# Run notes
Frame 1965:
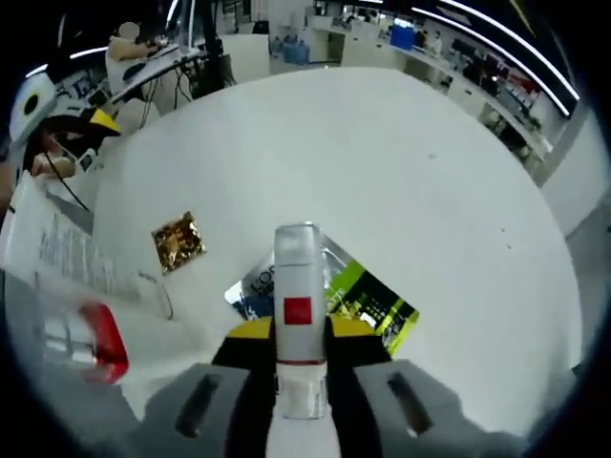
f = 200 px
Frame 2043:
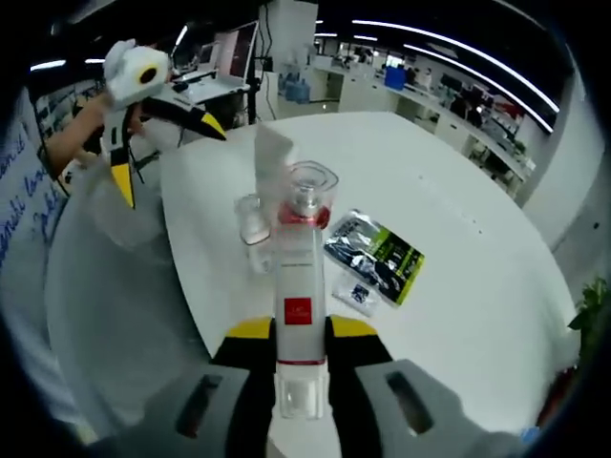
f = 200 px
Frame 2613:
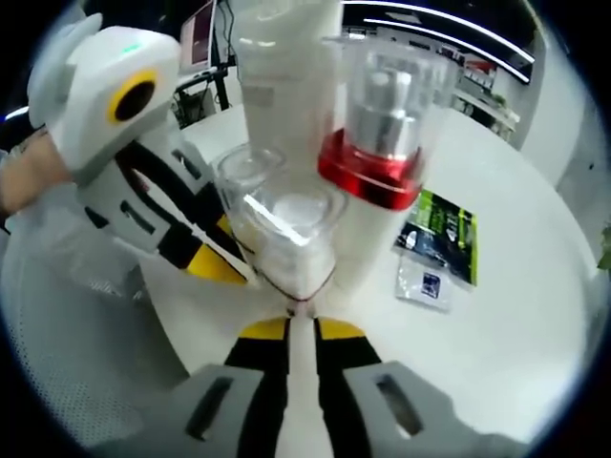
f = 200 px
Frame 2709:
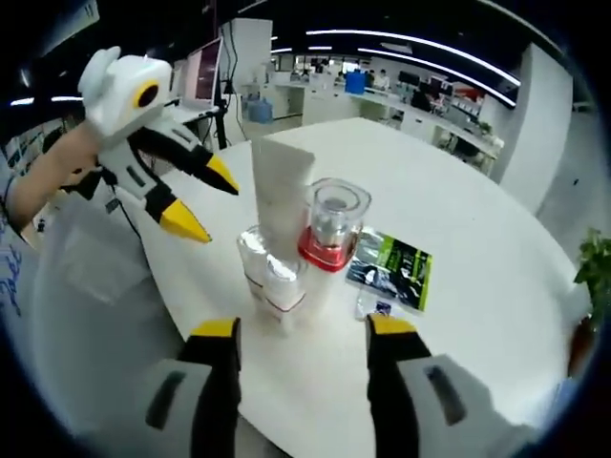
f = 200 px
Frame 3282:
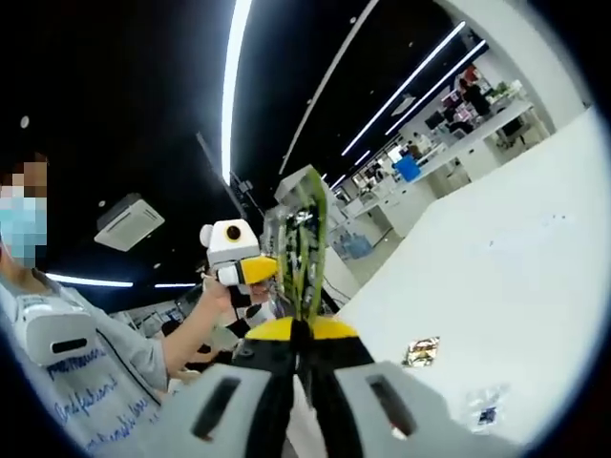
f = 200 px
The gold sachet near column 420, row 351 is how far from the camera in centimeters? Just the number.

26.2

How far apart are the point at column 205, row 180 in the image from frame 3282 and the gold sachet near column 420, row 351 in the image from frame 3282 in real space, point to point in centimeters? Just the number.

321.4

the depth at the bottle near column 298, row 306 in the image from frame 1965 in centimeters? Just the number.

10.5

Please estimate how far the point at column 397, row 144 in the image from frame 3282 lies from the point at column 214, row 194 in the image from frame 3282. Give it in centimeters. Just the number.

482.8

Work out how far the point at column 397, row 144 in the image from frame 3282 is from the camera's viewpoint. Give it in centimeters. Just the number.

485.3

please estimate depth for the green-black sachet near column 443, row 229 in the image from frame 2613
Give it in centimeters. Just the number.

19.4

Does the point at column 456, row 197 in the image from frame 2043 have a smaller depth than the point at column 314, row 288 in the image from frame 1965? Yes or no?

no

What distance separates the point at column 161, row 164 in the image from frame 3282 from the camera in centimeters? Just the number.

192.7

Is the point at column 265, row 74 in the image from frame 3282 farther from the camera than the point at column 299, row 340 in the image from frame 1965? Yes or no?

yes

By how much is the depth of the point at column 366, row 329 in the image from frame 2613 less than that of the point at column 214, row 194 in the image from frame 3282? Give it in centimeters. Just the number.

313.4

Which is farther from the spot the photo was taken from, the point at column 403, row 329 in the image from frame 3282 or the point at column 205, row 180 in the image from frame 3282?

point at column 205, row 180 in the image from frame 3282

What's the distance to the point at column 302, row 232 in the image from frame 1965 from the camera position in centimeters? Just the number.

12.3

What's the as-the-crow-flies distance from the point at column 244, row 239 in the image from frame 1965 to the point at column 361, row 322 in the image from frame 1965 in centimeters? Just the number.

15.2

